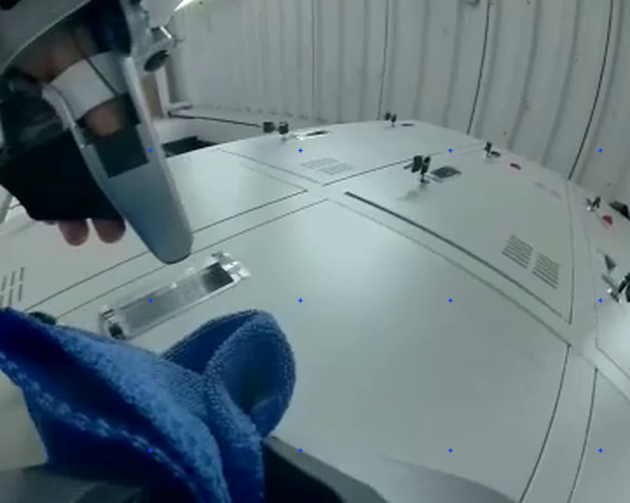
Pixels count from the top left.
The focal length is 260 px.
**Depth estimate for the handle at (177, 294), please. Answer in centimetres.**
16.2

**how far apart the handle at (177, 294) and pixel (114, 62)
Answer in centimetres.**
14.0

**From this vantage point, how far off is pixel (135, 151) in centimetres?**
9.2

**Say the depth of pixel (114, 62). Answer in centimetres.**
7.7

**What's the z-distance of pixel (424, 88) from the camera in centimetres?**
200.0

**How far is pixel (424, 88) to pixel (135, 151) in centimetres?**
247.6

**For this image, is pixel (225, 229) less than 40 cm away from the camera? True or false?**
true

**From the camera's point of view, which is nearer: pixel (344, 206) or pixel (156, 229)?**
pixel (156, 229)

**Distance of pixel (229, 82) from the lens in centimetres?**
334.3

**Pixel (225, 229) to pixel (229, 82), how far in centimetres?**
404.0

